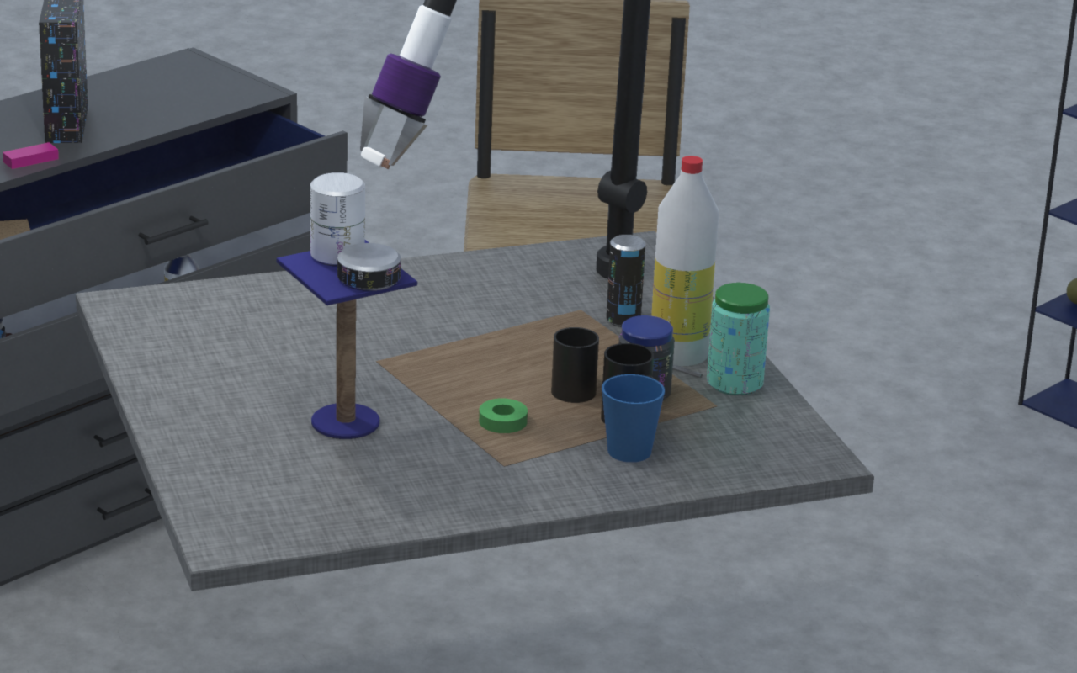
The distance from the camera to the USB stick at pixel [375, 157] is 3.58m.
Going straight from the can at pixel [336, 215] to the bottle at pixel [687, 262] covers 0.55m.
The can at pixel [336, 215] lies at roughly 3.51m from the camera.
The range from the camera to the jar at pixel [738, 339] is 3.72m.
